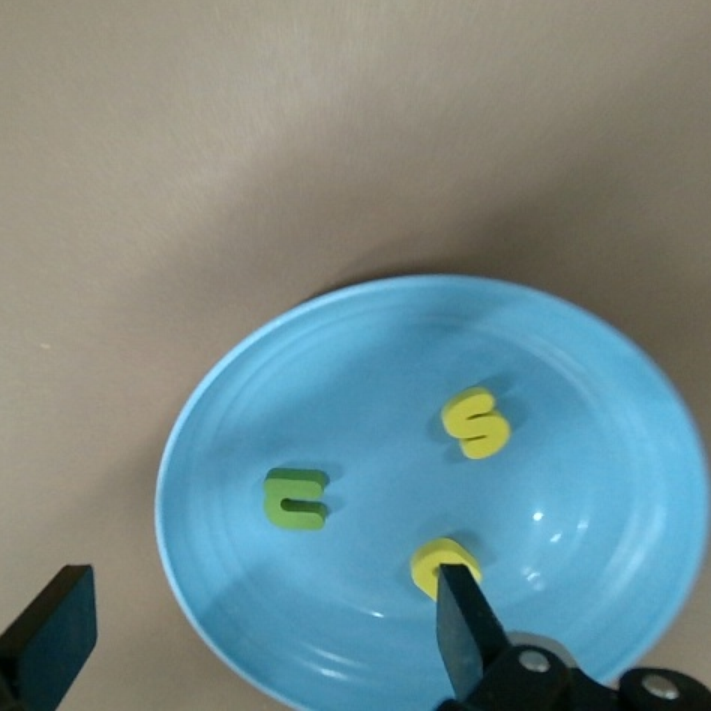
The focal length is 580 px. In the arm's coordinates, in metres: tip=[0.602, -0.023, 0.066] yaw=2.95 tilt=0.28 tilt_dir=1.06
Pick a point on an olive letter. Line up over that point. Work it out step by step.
Olive letter: at (297, 497)
Going straight down, the gripper lands at: (292, 459)
Gap right in the picture: about 0.001 m
Gap up in the picture: about -0.018 m
Picture right, in the arm's axes = (cos(yaw), sin(yaw)) = (cos(2.95), sin(2.95)) = (-0.982, 0.190)
Picture up, in the arm's axes = (-sin(yaw), cos(yaw)) = (-0.190, -0.982)
Move = gap right * picture right + gap up * picture up = 0.001 * (-0.982, 0.190) + (-0.018) * (-0.190, -0.982) = (0.002, 0.018) m
Target = tip + move = (0.602, -0.023) + (0.002, 0.018) = (0.604, -0.005) m
Distance to move = sqrt(0.002^2 + 0.018^2) = 0.018 m
Lined up already (within 0.02 m)? 0.018 < 0.02, so yes
